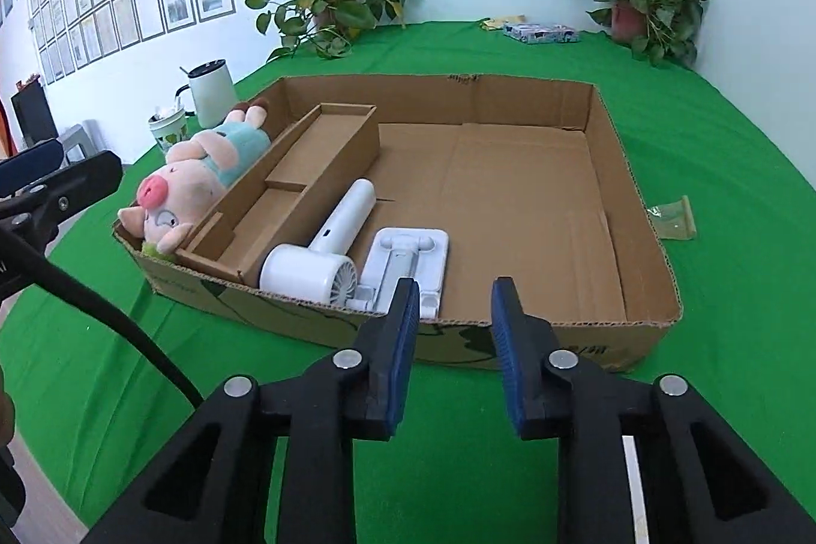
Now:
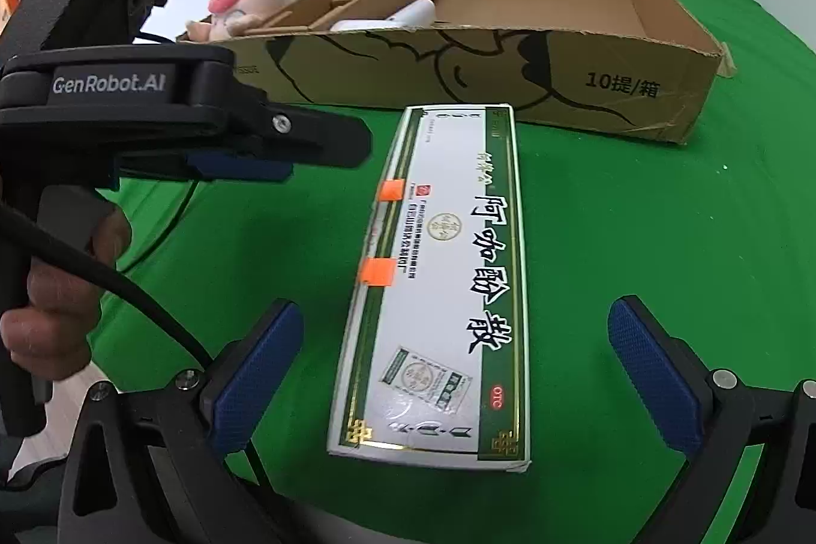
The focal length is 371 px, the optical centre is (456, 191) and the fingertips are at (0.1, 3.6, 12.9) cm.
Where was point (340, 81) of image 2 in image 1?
[280, 323]
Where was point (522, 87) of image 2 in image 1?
[464, 353]
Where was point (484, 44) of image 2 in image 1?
[424, 329]
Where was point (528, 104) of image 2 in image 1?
[470, 361]
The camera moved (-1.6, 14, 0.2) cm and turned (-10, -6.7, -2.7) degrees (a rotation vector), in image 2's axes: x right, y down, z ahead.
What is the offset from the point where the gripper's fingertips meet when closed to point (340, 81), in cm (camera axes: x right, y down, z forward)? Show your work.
Match in image 1: (280, 323)
Lens distortion: too large to triangulate
Depth ≈ 27.9 cm
Right of the camera ≈ -9.3 cm
Down from the camera ≈ -8.8 cm
From the fingertips = (right, down, depth) - fingertips = (-9.3, -8.8, 27.9) - (0.1, 3.6, 12.9) = (-9.4, -12.4, 15.0) cm
Between the fingers? no
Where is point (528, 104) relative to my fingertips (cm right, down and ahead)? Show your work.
Match in image 1: (470, 361)
Lens distortion: too large to triangulate
Depth ≈ 25.7 cm
Right of the camera ≈ 5.2 cm
Down from the camera ≈ -6.3 cm
From the fingertips = (right, down, depth) - fingertips = (5.2, -6.3, 25.7) - (0.1, 3.6, 12.9) = (5.1, -9.9, 12.8) cm
Between the fingers? no
